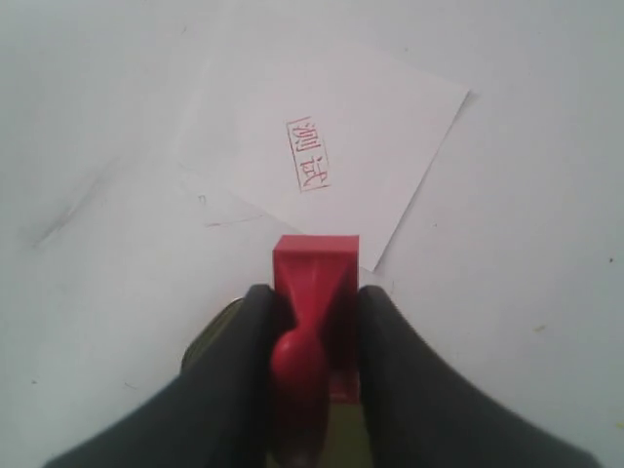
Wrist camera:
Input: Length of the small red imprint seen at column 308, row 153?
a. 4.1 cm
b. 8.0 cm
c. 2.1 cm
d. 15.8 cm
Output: a
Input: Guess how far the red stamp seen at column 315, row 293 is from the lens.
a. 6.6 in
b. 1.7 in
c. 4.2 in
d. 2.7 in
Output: c
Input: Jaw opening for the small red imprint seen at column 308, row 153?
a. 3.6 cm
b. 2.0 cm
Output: b
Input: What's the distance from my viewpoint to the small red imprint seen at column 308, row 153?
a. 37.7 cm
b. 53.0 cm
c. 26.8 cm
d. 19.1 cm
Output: c
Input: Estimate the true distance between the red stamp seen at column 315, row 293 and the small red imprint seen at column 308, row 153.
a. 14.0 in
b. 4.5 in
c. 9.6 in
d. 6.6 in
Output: d
